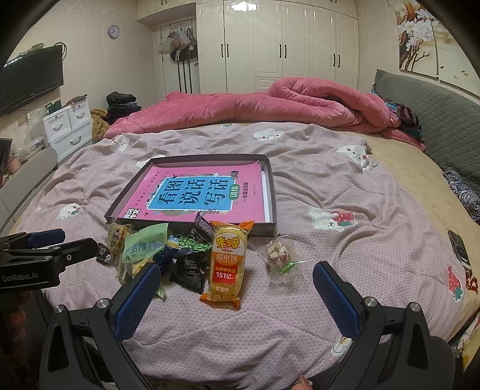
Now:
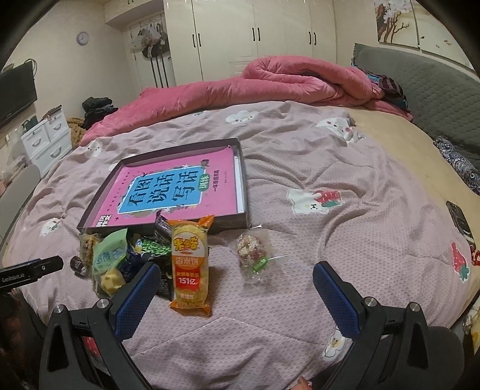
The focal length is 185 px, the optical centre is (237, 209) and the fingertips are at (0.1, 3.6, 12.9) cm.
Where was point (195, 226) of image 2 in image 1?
[237, 228]
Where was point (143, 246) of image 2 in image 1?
[180, 241]
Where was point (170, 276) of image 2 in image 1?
[203, 271]
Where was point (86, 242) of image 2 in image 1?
[117, 231]
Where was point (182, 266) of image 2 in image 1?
[221, 262]
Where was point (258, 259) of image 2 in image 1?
[286, 262]
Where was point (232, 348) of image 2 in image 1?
[256, 338]
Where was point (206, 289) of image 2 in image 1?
[240, 284]
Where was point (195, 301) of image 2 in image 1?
[229, 294]
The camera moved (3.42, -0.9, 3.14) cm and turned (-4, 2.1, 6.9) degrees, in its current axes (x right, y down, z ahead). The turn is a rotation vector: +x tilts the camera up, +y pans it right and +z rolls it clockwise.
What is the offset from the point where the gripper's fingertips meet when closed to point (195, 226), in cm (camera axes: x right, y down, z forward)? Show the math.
In image 1: (237, 228)
Lens distortion: small
Corrected for the turn = (237, 228) rotated by (4, -2.1, -6.9) degrees = (232, 215)
Shift in x = 232 - 195 = 37 px
Pixels from centre = 232 - 237 = -5 px
Depth = (focal length · move right - pixels from centre · move ahead) / shift = (185 · 3.42 - (-5) · 3.14) / 37 = (632.7 - (-15.7)) / 37 = 648.4 / 37 = 17.5 cm
Right of the camera = (x - centre x) · depth / focal length = (195 - 237) · 17.5 / 185 = -4.0 cm
Down from the camera = (y - centre y) · depth / focal length = (226 - 209) · 17.5 / 185 = 1.6 cm
From the fingertips = (right, down, depth) - fingertips = (-4.0, 1.6, 17.5) - (0.1, 3.6, 12.9) = (-4.1, -2.0, 4.6) cm
Would closing now pinch that exact spot? no
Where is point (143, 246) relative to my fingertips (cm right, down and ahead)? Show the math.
In image 1: (180, 241)
Lens distortion: too large to triangulate
Estimated depth ≈ 19.8 cm
Right of the camera ≈ -11.3 cm
Down from the camera ≈ 4.4 cm
From the fingertips = (right, down, depth) - fingertips = (-11.3, 4.4, 19.8) - (0.1, 3.6, 12.9) = (-11.4, 0.8, 6.9) cm
Would closing now pinch that exact spot? no
